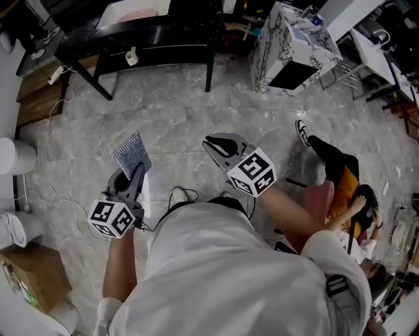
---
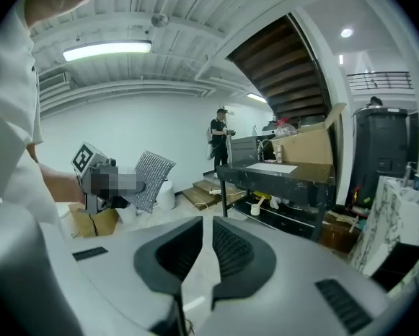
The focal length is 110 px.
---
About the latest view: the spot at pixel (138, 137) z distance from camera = 6.7ft
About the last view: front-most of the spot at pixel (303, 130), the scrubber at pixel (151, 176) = The scrubber at pixel (151, 176)
